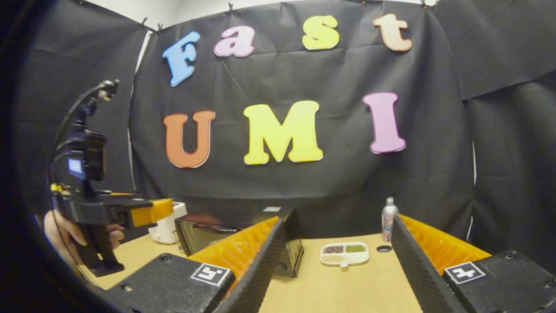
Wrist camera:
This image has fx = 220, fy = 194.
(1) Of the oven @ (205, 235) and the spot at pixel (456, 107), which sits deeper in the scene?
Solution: The spot at pixel (456, 107), I'd say.
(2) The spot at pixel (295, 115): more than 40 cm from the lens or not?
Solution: yes
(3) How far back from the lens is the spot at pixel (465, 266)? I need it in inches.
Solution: Maybe 2.1 in.
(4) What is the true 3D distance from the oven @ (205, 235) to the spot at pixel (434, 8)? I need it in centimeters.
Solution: Approximately 160.6 cm.
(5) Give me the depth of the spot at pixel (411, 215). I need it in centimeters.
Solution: I'd estimate 78.6 cm.
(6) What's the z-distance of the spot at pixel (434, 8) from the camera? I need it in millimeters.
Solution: 689 mm or so.
